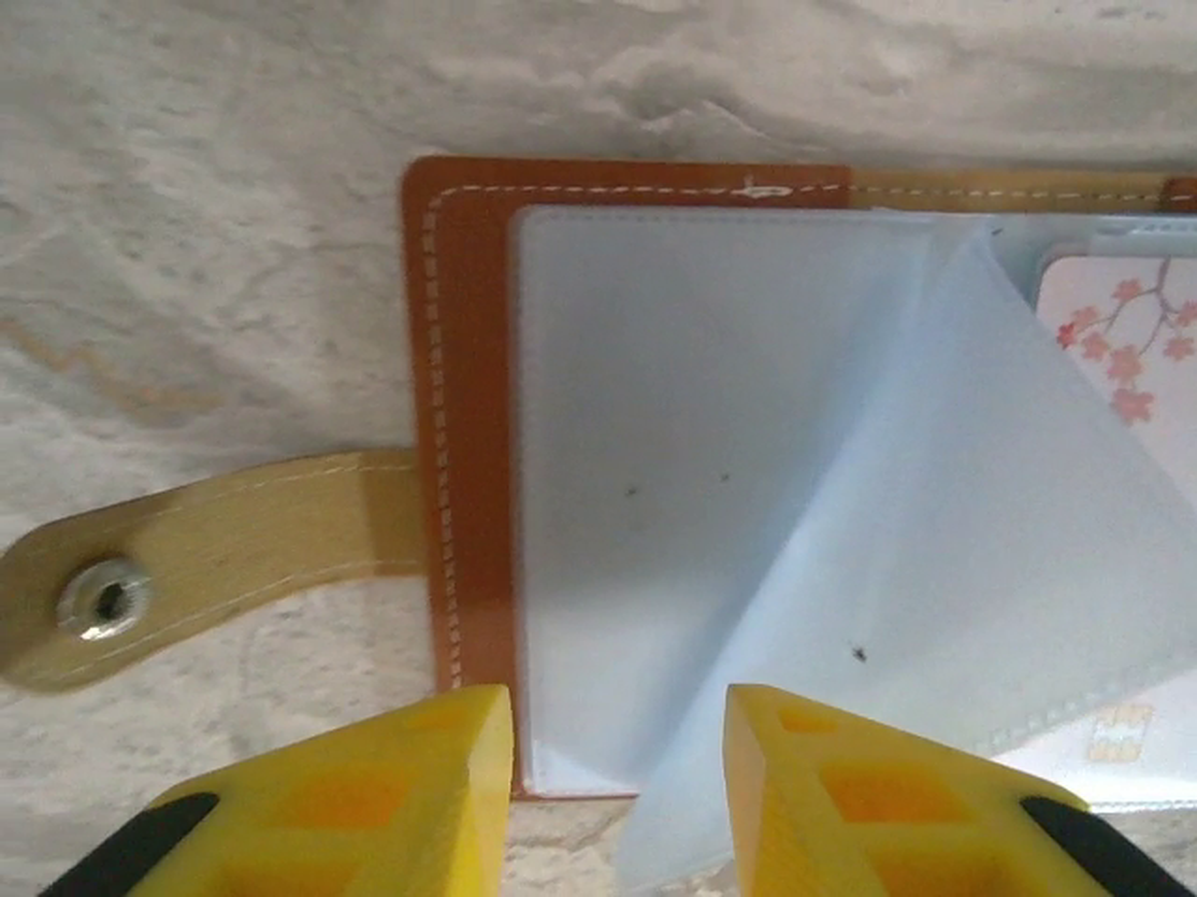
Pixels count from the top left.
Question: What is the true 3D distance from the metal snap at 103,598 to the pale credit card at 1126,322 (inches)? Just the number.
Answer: 6.3

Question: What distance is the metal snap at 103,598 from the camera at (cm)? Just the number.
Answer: 11.9

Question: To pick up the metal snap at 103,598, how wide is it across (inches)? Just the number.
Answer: 0.5

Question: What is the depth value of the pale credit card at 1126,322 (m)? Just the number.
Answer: 0.099

